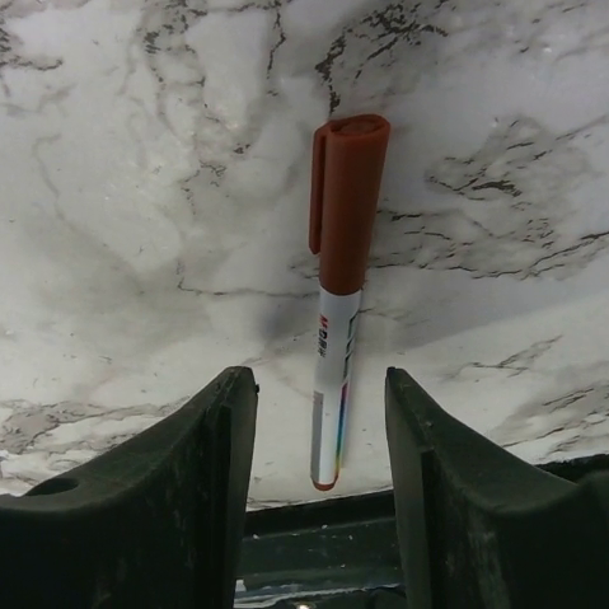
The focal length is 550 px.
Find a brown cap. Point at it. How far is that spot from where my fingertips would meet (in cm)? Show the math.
Where the fingertips would meet: pixel (319, 379), depth: about 14.9 cm
Brown cap: pixel (352, 139), depth: about 10.3 cm
Ahead = object depth - fingertip depth = 10.3 - 14.9 = -4.6 cm
Right of the fingertips: about 0.8 cm
Down from the fingertips: about -5.1 cm
Total distance = sqrt(ahead^2 + right^2 + down^2) = sqrt((-4.6)^2 + 0.8^2 + (-5.1)^2) = 6.9 cm
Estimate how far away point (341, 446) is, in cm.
19.2
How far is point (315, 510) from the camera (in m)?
0.240
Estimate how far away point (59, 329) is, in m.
0.163
